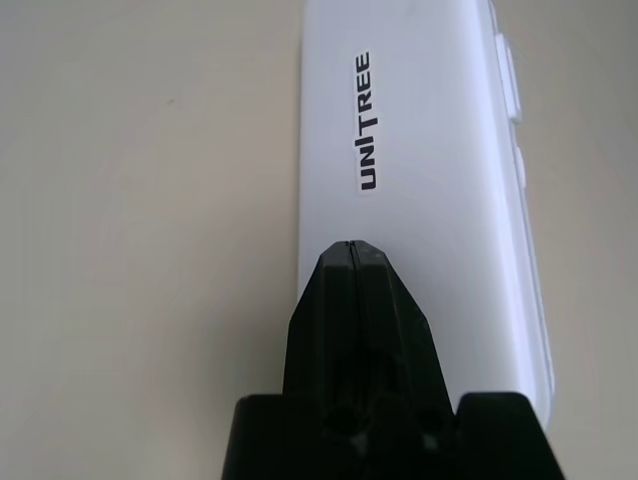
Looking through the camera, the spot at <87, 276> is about 19.0cm away.
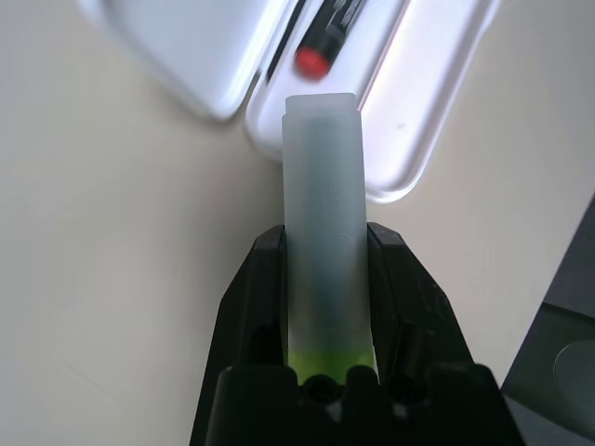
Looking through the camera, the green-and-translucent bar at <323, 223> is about 10.9cm away.
